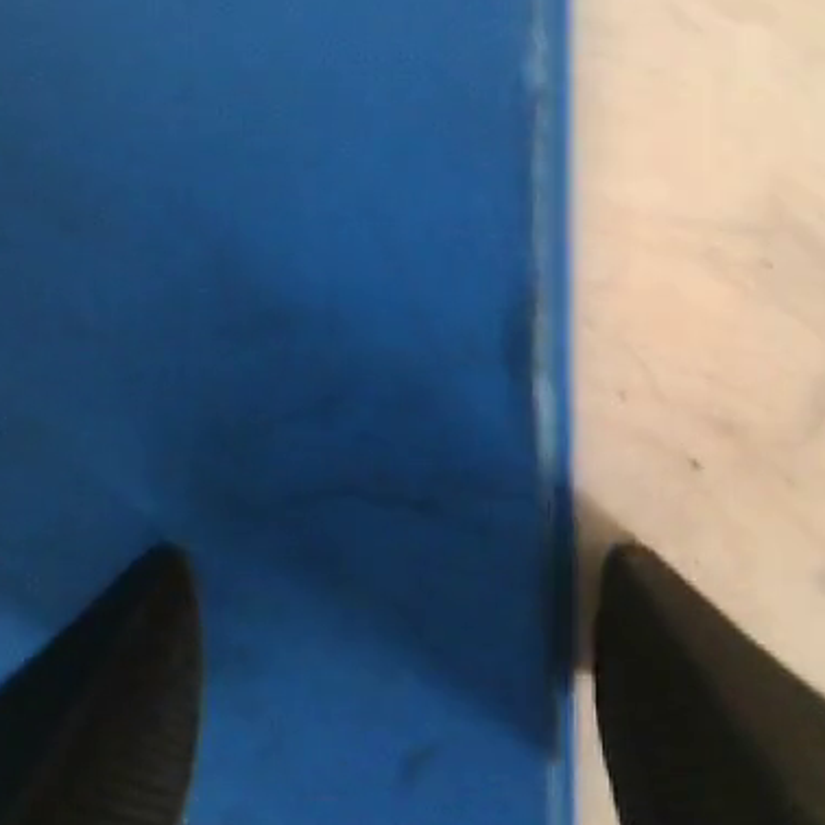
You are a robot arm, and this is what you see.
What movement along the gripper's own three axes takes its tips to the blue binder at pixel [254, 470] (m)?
Left by 0.016 m, then up by 0.017 m, then forward by 0.004 m.
